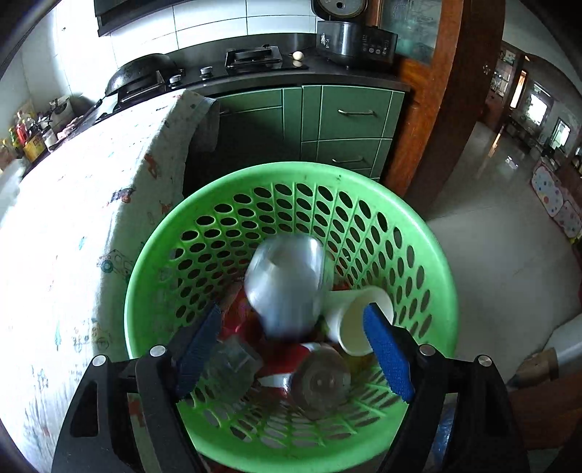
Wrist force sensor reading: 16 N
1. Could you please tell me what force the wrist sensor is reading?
16 N
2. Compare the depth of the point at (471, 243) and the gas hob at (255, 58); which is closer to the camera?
the gas hob at (255, 58)
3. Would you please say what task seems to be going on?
Putting items into or taking them out of a container
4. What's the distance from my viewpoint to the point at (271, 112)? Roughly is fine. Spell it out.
fifty-eight centimetres
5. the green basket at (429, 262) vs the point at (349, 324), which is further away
the point at (349, 324)
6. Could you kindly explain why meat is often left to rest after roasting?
Resting helps the meat keep more of its juices when it is cut.
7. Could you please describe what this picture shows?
A two-fingered gripper is over a green perforated basket holding cans and other discarded-looking items, beside a table with a patterned cloth in a kitchen with green cabinets.
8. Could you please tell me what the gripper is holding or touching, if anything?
It seems to be holding nothing, though a blurry whitish object is just beyond its open fingers.
